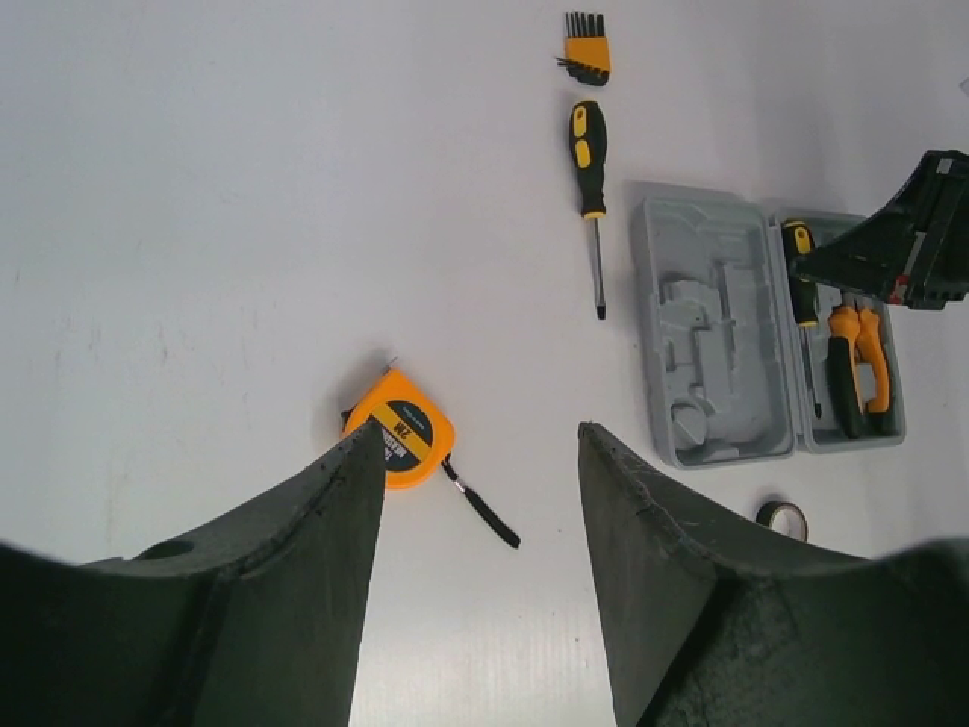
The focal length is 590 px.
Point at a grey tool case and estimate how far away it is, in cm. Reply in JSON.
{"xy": [724, 356], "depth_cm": 44.1}
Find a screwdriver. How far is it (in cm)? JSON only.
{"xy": [586, 124], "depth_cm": 41.7}
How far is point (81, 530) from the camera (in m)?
0.292
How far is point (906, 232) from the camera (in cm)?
39.0
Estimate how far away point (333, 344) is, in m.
0.351
